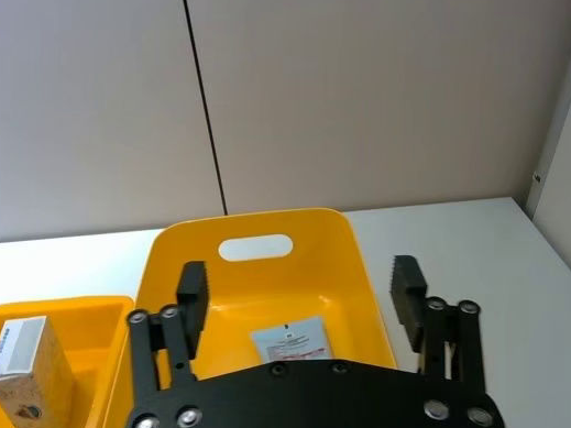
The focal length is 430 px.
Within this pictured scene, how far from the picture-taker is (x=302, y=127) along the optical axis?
0.51m

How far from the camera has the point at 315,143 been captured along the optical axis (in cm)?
52.2

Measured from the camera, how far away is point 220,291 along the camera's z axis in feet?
1.59

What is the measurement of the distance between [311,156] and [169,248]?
0.21 m

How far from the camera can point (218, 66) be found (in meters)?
0.46

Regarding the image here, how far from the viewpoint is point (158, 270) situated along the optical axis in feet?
1.34

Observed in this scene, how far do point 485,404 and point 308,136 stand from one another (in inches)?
17.08

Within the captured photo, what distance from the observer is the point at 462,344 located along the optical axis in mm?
140

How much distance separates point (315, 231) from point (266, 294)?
3.92 inches

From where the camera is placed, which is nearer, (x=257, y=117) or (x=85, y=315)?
(x=85, y=315)

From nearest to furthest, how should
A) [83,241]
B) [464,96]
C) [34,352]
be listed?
1. [34,352]
2. [464,96]
3. [83,241]

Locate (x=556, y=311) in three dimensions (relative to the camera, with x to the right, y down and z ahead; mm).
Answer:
(300, 109, 473)

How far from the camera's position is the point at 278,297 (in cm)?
49.6

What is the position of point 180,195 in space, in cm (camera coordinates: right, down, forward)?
(-13.6, -2.4, 56.2)

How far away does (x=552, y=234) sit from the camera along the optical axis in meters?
0.56

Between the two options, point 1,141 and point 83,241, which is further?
point 83,241

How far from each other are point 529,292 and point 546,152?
0.19 metres

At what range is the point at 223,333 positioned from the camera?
46.4cm

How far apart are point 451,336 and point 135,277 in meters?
0.46

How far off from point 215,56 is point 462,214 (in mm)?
397

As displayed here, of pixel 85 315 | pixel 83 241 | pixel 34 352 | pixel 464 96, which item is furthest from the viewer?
pixel 83 241

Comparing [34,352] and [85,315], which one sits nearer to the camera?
[34,352]

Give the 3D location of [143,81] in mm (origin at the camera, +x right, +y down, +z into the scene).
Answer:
(-152, -142, 465)
